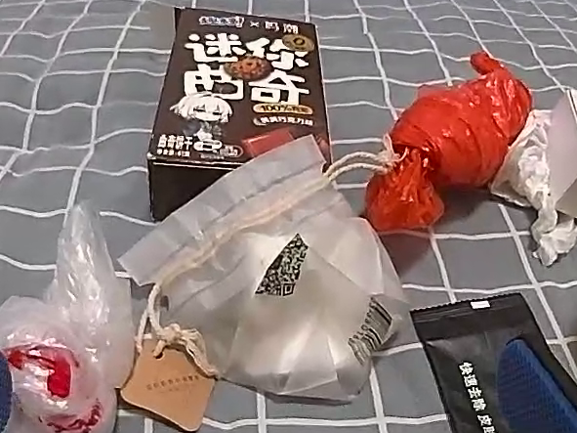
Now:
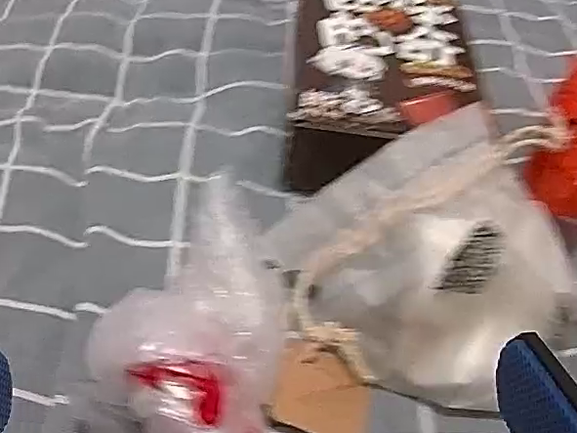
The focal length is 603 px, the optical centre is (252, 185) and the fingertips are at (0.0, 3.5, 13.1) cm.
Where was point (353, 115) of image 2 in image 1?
[201, 153]
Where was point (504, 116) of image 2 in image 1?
[340, 146]
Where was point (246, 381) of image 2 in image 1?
[90, 365]
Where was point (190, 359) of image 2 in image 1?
[42, 345]
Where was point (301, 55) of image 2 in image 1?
[166, 103]
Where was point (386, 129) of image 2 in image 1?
[227, 163]
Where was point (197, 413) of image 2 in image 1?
[49, 388]
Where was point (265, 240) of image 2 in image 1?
[123, 260]
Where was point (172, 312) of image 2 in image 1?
[36, 313]
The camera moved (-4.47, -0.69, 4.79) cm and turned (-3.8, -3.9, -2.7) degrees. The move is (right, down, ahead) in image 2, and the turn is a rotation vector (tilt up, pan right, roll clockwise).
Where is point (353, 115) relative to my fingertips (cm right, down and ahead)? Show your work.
Match in image 1: (201, 153)
Lens distortion: small
Without the rotation = (201, 153) rotated by (3.8, 3.9, 2.7) degrees = (244, 111)
Shift in x = 244 - 353 = -109 px
Pixels from centre = 244 - 252 = -8 px
Depth = (focal length · move right - pixels from centre · move ahead) / shift = (603 · (-4.47) - (-8) · 4.79) / (-109) = (-2695.41 - (-38.32)) / (-109) = -2657.09 / (-109) = 24.4 cm
Right of the camera = (x - centre x) · depth / focal length = (353 - 252) · 24.4 / 603 = 4.1 cm
Down from the camera = (y - centre y) · depth / focal length = (115 - 185) · 24.4 / 603 = -2.8 cm
Offset = (right, down, depth) - fingertips = (4.1, -2.8, 24.4) - (0.0, 3.5, 13.1) = (4.1, -6.3, 11.3) cm
If I closed now, would that point be between the fingertips? no
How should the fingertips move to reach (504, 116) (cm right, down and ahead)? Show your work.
Match in image 1: (340, 146)
Lens distortion: too large to triangulate
Depth ≈ 31.2 cm
Right of the camera ≈ 14.0 cm
Down from the camera ≈ -3.8 cm
Offset = (right, down, depth) - fingertips = (14.0, -3.8, 31.2) - (0.0, 3.5, 13.1) = (14.0, -7.3, 18.1) cm
If I closed now, would that point be between the fingertips? no
